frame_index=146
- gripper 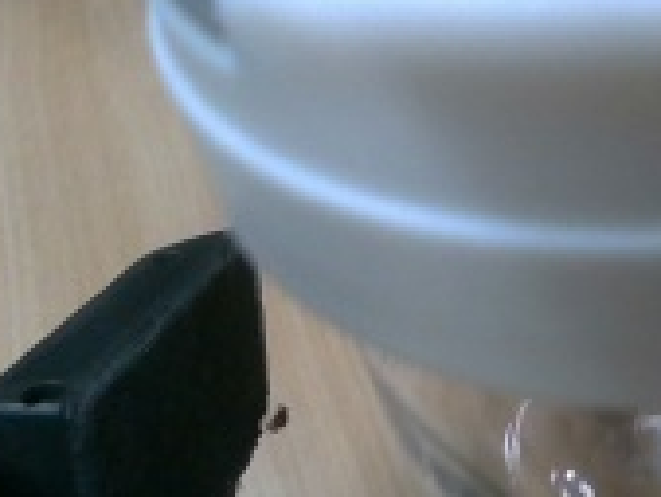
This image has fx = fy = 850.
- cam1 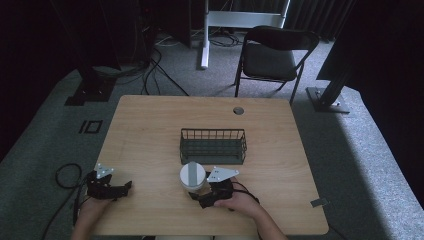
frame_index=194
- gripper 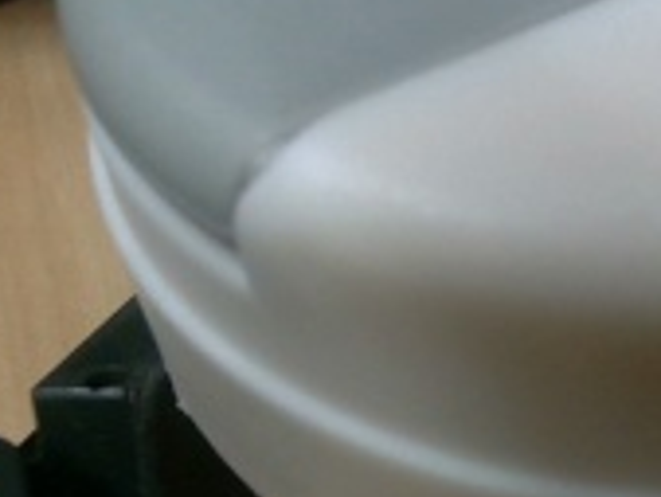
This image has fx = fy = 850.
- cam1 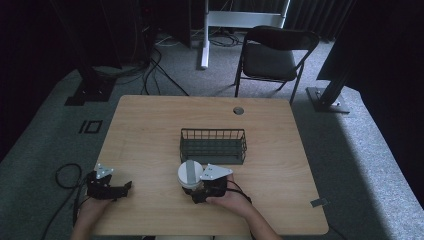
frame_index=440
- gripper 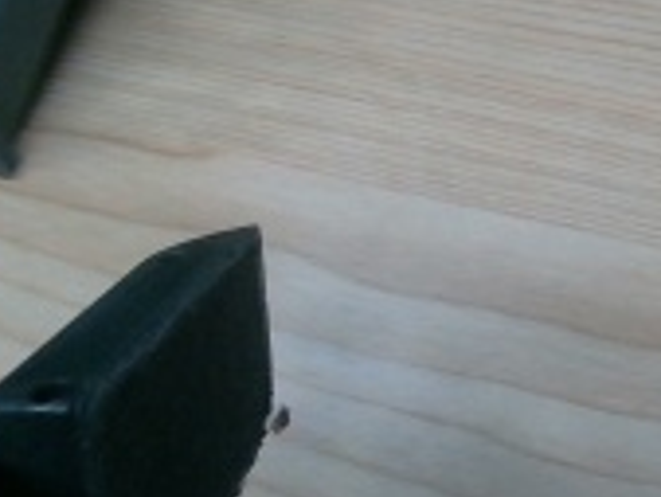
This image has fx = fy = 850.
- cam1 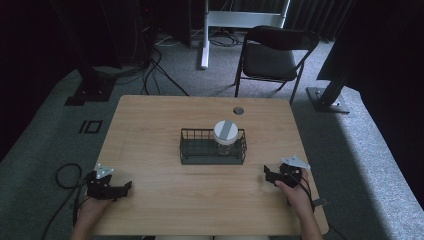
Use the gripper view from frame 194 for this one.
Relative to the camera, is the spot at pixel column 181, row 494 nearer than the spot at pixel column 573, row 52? no
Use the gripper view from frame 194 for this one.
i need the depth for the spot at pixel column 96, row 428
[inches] 2.9
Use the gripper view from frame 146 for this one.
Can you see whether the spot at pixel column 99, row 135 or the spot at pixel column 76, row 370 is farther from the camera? spot at pixel column 99, row 135
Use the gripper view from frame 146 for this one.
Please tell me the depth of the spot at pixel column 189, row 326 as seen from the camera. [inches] 3.2
